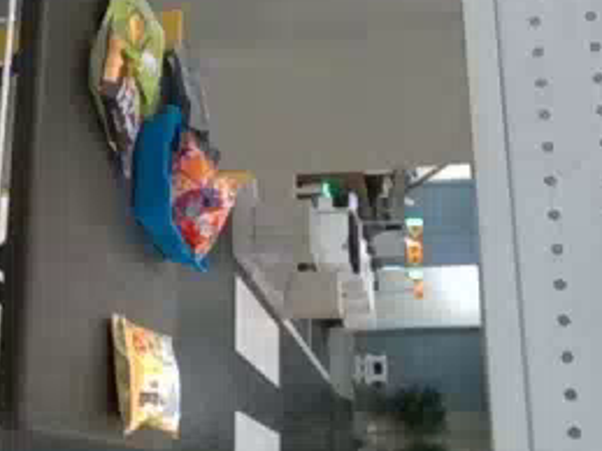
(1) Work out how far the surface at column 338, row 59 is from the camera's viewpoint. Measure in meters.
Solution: 1.908 m
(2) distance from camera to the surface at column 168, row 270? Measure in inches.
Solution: 72.0 in
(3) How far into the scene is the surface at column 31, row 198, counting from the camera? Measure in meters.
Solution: 1.208 m
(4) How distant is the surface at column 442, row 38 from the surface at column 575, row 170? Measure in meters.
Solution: 1.460 m
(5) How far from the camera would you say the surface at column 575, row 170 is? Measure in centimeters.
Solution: 43.4 cm
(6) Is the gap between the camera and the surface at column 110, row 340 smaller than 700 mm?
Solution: no
